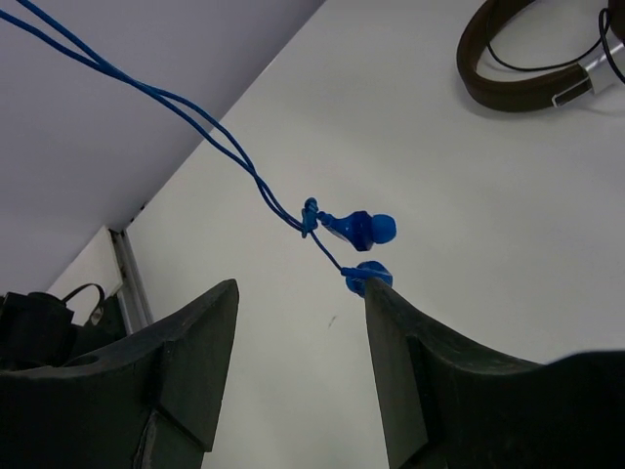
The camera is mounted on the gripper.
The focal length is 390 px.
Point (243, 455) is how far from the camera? Point (243, 455) sits about 336 millimeters away.
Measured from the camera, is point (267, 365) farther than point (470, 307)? Yes.
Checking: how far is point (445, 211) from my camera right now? It's about 330 millimeters away.
